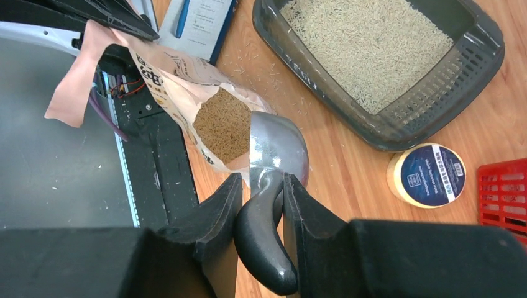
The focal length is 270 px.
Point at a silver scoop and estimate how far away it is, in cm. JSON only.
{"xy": [279, 158], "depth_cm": 16.6}
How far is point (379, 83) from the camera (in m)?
0.46
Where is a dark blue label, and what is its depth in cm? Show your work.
Location: (432, 171)
Edges: (410, 153), (455, 197)
Apparent span = √((455 - 410)² + (197 - 153)²) = 63 px
True span ≈ 9.4 cm
Depth = focal length × true span / apparent span = 270 × 9.4 / 63 = 40.3 cm
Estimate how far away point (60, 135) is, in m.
0.53
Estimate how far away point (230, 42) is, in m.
0.51
